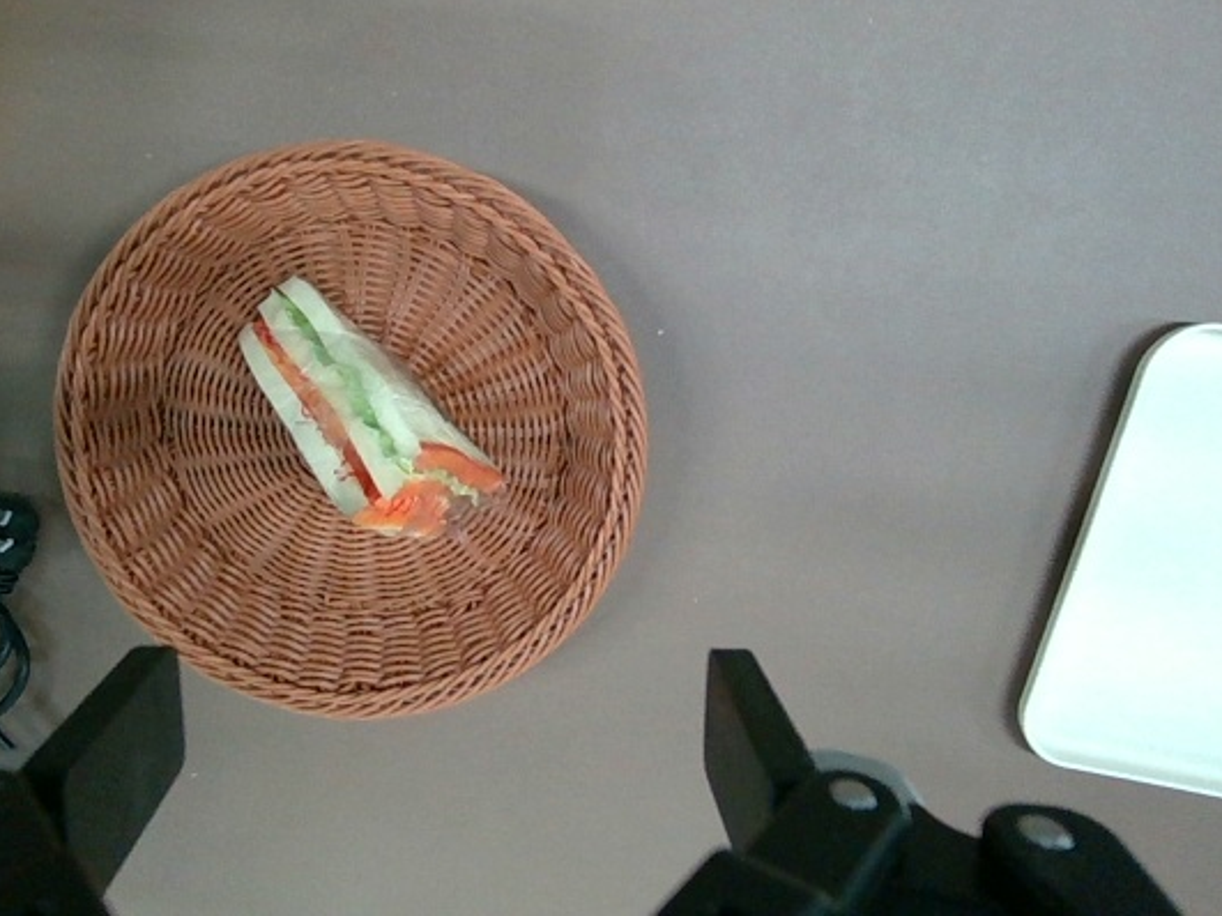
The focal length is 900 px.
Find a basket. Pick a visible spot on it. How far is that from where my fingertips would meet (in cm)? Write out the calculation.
Where the fingertips would meet: pixel (451, 661), depth ≈ 16.3 cm
Basket: pixel (318, 615), depth ≈ 49.8 cm
Forward = object depth − fingertip depth = 49.8 − 16.3 = 33.5 cm
Right of the fingertips ≈ -9.9 cm
Down from the fingertips ≈ 8.2 cm
Total distance = √(forward² + right² + down²) = √(33.5² + (-9.9)² + 8.2²) = 35.9 cm
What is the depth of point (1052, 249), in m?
0.47
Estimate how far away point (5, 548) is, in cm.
48.0
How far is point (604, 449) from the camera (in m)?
0.44
